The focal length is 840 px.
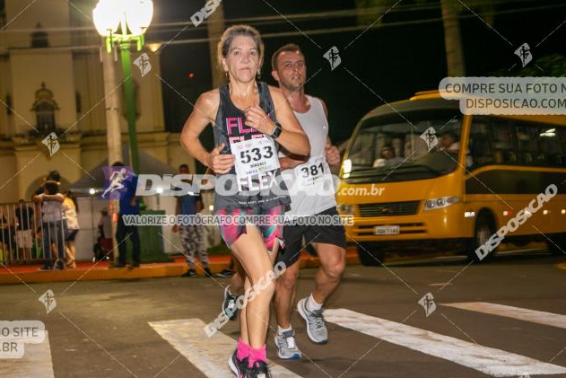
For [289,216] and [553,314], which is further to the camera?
[553,314]

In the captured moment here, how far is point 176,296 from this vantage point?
11.0 m

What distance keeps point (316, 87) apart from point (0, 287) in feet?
89.6

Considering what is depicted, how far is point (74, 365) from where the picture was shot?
20.7 ft

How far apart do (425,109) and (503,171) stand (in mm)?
2062

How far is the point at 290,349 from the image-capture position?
6.23 meters

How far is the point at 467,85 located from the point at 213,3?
5.67 m

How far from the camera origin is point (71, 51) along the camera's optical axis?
48.9 metres

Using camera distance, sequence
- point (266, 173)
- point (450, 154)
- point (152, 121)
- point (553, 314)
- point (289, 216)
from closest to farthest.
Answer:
point (266, 173) → point (289, 216) → point (553, 314) → point (450, 154) → point (152, 121)

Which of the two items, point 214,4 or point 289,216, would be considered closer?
point 289,216

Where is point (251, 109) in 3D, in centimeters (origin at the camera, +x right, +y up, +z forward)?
(-19, 47, 500)

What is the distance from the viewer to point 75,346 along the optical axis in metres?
7.24

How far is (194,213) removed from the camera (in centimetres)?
1504

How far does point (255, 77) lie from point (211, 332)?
300 cm

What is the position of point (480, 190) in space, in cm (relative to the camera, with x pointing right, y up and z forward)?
(372, -4, 1598)

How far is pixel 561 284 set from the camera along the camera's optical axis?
35.8 ft

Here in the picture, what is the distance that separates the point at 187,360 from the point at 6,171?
45.4m

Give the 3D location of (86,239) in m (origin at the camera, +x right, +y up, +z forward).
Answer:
(-4.92, -1.26, 20.69)

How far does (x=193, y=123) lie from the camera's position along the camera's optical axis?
5.42 meters

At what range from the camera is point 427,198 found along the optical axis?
15.5 metres

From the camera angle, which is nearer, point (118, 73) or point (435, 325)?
point (435, 325)

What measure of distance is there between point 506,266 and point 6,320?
27.8 feet

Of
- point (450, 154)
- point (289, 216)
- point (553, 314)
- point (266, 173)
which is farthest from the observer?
point (450, 154)
